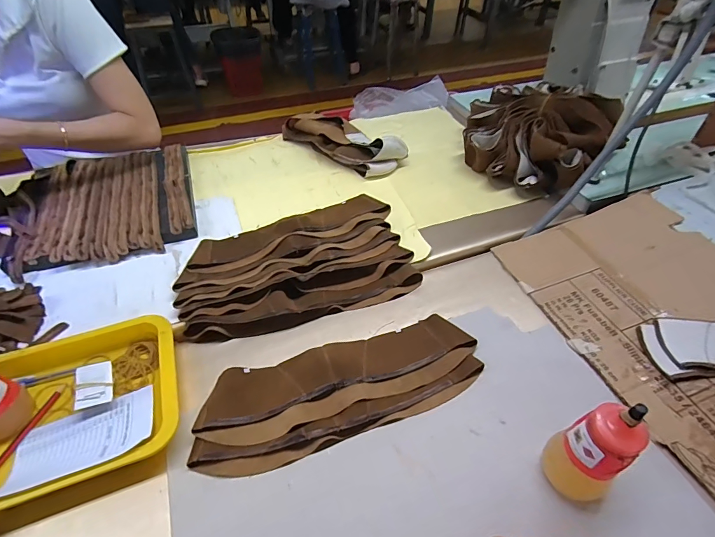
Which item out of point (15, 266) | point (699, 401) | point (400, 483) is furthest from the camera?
point (15, 266)

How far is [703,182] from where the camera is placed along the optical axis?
0.784m

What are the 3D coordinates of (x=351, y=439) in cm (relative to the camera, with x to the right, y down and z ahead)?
(-0.7, 20.3, 46.5)

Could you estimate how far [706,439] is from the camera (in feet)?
1.488

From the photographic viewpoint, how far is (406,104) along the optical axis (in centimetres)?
133.3

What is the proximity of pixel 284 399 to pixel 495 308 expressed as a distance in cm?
34.6

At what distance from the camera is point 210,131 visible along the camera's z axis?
2468 mm

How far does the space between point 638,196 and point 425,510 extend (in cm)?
67.8

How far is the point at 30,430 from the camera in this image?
18.42 inches

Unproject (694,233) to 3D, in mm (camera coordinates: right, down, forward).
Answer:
(557, -57, 646)

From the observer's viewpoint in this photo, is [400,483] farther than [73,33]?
No

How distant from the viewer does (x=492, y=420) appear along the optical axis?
0.482 meters

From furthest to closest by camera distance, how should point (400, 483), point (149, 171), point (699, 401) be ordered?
point (149, 171) > point (699, 401) > point (400, 483)

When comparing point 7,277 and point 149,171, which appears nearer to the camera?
point 7,277

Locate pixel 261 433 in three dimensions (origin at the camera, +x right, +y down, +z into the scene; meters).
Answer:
(-0.112, 0.193, 0.456)

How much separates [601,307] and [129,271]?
0.745m

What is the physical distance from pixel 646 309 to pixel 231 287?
2.027 ft

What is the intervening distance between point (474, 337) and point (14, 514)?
577 millimetres

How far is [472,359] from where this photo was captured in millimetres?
525

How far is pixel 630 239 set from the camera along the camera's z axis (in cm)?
68.0

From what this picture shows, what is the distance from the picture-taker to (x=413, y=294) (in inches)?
24.31

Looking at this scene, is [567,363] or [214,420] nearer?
[214,420]

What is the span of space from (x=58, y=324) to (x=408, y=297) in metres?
0.516
